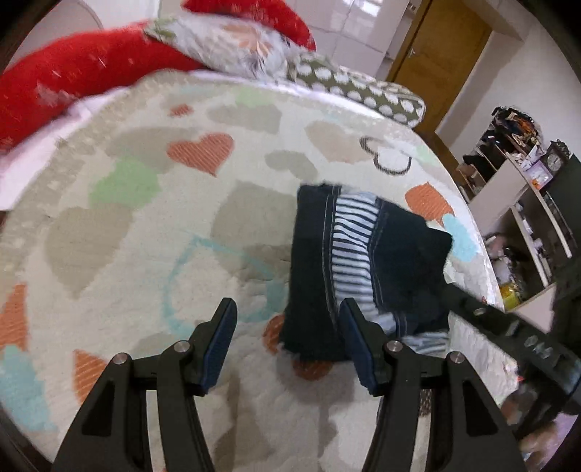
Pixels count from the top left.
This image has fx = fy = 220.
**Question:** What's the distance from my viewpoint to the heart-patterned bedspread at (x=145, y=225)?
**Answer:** Roughly 17.7 cm

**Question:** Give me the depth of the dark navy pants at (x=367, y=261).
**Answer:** Roughly 15.7 cm

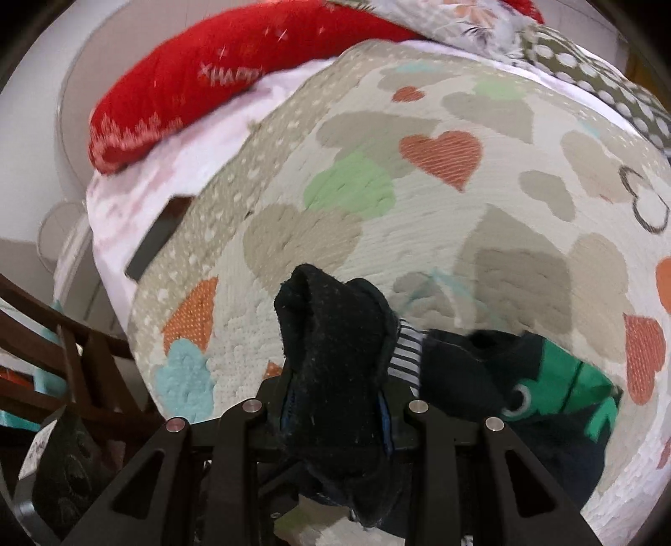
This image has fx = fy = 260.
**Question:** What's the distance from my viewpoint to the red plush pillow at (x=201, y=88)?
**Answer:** Roughly 38.2 cm

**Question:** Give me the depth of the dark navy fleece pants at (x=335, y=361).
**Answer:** Roughly 9.0 cm

